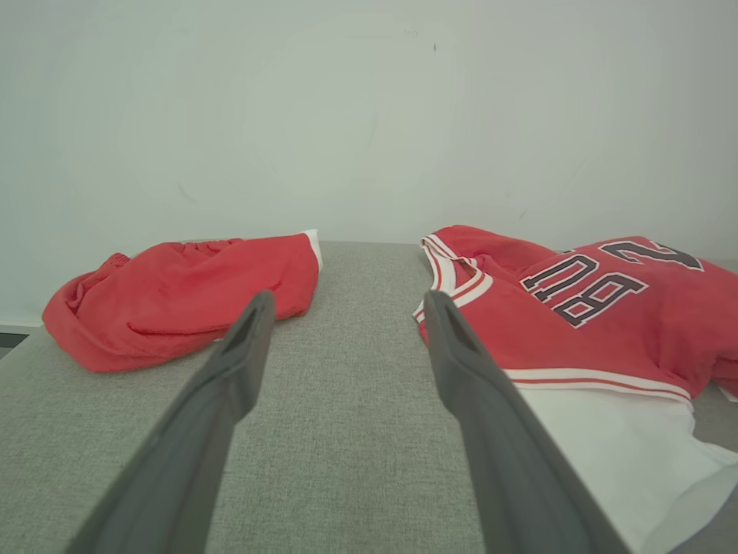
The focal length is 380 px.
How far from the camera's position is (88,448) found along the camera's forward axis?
209 millimetres

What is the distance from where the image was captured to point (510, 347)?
28.1cm

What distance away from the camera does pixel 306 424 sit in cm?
23.1

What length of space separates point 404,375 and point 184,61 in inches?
22.88

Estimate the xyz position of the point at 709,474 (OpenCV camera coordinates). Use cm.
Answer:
(18.1, 10.5, 19.2)

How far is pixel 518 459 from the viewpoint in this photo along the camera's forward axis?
6.3 centimetres

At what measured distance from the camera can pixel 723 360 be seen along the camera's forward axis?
10.04 inches

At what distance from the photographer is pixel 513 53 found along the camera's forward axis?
1.848ft

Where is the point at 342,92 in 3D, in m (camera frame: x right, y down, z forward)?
(-0.040, -0.284, 0.579)

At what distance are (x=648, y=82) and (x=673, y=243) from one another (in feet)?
0.944

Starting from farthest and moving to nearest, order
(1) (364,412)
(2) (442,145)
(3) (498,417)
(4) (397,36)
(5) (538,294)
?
1. (2) (442,145)
2. (4) (397,36)
3. (5) (538,294)
4. (1) (364,412)
5. (3) (498,417)

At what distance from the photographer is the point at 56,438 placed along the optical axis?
0.214m

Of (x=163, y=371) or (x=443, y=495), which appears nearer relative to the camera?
(x=443, y=495)

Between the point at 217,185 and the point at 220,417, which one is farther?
the point at 217,185

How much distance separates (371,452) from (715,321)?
25.3cm

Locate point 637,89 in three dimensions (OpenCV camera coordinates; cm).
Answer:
(41.2, -28.7, 58.6)

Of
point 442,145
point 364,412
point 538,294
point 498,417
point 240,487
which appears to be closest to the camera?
point 498,417

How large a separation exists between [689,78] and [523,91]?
255 millimetres

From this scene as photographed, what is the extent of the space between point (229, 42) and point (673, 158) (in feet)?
2.400

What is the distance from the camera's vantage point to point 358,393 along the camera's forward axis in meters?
0.253

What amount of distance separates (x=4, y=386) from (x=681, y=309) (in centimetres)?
51.5

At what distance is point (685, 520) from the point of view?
191 mm

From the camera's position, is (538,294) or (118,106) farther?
(118,106)
